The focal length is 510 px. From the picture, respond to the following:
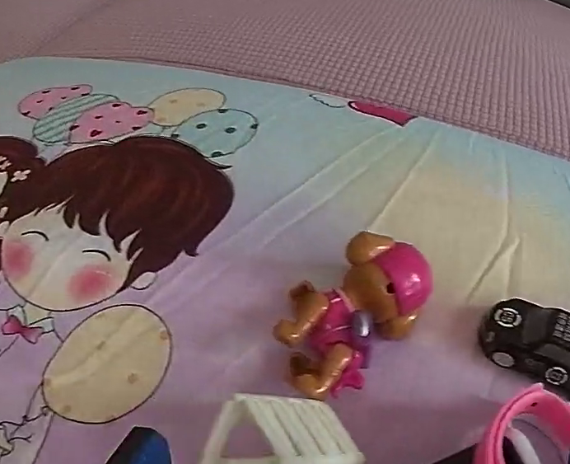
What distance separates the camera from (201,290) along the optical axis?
24.4 cm

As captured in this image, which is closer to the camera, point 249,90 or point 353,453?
point 353,453

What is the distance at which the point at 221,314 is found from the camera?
0.234 m

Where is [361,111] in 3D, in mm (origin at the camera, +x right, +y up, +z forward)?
(55, 91, 369)

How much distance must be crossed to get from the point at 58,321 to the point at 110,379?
4.9cm

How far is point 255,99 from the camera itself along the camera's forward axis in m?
0.378

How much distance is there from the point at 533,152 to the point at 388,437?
251 mm

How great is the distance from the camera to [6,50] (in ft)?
1.964

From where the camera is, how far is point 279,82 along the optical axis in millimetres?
423

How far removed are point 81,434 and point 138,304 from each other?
7.1cm

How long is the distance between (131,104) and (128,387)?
0.793ft

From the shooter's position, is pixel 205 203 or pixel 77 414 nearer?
pixel 77 414

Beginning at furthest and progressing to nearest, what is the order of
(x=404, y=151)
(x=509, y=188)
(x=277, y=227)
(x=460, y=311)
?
(x=404, y=151) > (x=509, y=188) > (x=277, y=227) > (x=460, y=311)

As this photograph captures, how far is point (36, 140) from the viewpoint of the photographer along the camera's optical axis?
34.2 cm

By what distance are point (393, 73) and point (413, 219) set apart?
20.5cm

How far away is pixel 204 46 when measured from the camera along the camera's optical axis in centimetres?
48.0

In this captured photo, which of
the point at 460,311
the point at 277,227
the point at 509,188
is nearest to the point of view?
the point at 460,311

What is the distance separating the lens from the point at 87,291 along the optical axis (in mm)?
247

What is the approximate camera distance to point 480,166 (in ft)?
1.038

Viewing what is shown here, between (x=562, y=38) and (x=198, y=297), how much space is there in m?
0.569

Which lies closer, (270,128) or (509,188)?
(509,188)

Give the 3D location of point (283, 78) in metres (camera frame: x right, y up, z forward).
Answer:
(-0.004, 0.133, 0.428)

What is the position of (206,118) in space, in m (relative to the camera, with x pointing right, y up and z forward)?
(-0.058, 0.082, 0.356)
